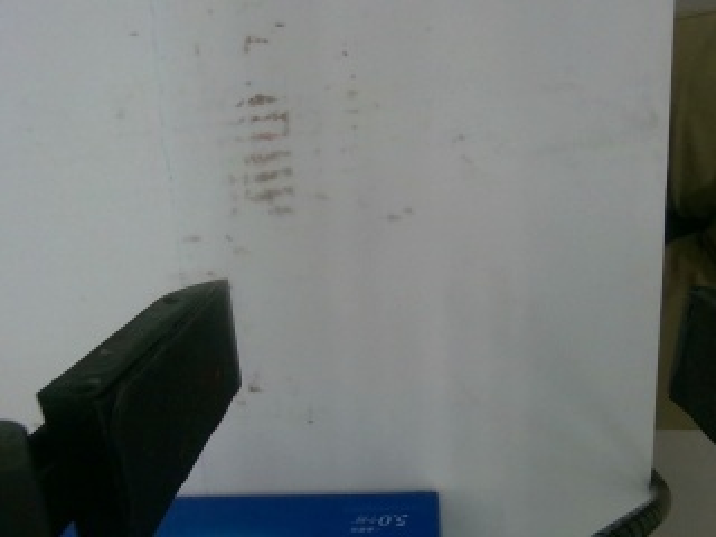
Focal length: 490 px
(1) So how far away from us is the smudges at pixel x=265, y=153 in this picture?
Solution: ~11.7 inches.
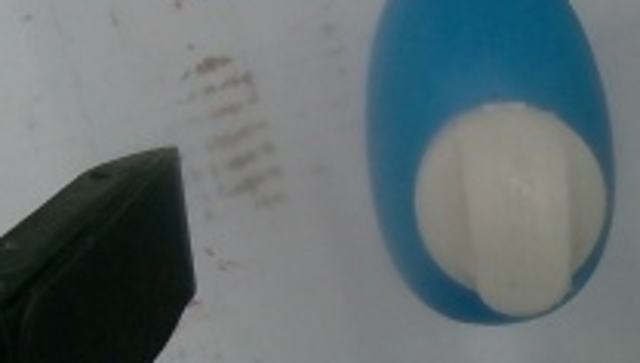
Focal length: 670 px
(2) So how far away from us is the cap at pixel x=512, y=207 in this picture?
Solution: ~4.0 inches.
